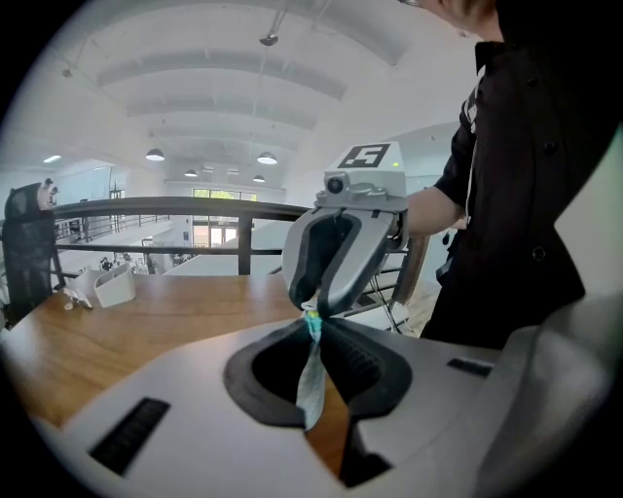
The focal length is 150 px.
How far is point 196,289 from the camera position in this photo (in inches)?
14.93

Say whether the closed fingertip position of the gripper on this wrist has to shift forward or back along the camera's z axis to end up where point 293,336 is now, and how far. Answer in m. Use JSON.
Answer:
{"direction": "back", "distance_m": 0.030}

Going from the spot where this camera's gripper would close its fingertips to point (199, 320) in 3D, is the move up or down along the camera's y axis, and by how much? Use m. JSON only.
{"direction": "down", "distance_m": 0.120}

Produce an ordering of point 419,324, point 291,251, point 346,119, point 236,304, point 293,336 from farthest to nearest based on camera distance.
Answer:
point 346,119, point 419,324, point 236,304, point 291,251, point 293,336

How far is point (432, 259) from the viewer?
2523 millimetres

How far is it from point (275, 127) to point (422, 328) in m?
5.298

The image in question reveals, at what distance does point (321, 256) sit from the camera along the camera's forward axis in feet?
0.464

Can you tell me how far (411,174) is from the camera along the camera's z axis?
112.64 inches

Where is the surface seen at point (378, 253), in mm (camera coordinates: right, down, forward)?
(48, 5, 101)

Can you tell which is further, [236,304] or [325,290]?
[236,304]

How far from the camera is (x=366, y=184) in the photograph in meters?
0.138

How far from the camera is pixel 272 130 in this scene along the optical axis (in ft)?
11.546

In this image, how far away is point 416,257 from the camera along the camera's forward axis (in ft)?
4.222

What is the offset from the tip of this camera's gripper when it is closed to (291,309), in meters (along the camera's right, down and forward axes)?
(-0.063, 0.121, 0.271)

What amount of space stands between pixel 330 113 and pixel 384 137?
2.155m

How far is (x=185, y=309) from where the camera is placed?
287 millimetres

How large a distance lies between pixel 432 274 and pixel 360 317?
7.806 feet

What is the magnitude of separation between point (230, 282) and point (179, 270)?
1838 mm

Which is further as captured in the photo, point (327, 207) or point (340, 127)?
point (340, 127)

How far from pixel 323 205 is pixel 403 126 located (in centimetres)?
215.2

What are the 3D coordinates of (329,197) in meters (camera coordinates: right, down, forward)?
(0.020, -0.054, 0.156)

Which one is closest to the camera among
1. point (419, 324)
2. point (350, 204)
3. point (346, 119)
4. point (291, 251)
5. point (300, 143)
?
point (291, 251)

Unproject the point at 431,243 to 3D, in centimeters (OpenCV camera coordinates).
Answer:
(249.1, -6.2, 254.2)

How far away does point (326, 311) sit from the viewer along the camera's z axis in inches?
3.14

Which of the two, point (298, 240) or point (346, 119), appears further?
point (346, 119)

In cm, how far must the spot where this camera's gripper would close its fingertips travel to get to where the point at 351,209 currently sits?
10.2

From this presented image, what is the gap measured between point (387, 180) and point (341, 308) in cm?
12.4
